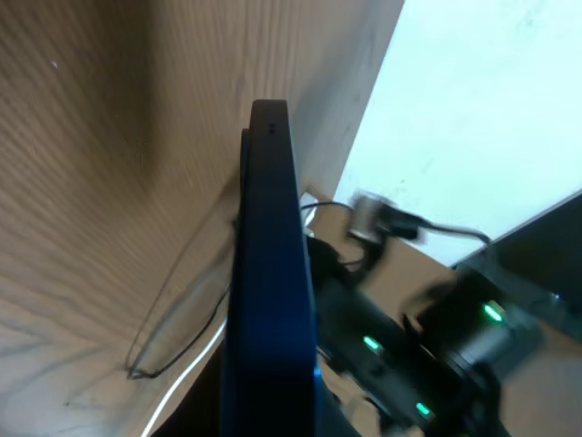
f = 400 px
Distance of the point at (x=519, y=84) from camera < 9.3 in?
No.

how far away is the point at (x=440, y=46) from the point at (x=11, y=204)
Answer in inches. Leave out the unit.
22.4

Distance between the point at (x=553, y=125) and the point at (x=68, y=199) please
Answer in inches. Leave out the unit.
24.3

